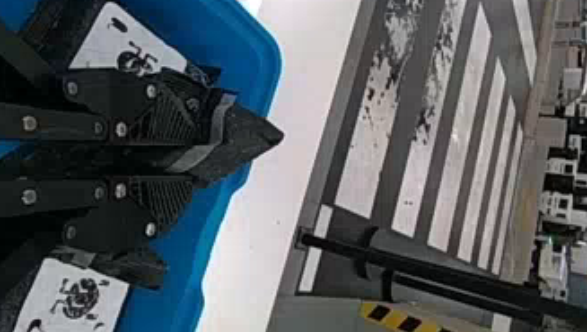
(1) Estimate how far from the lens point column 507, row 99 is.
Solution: 4.71 meters.
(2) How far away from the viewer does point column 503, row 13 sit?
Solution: 4.11 meters.
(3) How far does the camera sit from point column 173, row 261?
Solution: 0.29 meters.
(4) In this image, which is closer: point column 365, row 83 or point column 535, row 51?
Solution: Point column 365, row 83.
